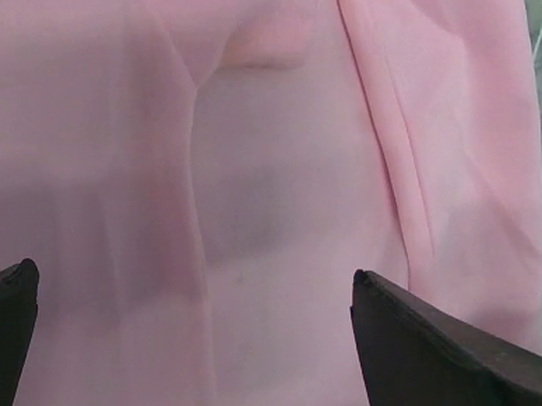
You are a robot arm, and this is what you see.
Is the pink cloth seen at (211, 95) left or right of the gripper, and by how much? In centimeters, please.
Roughly 0.4 cm right.

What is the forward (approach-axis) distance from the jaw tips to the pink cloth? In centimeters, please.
The pink cloth is 6.8 cm ahead.

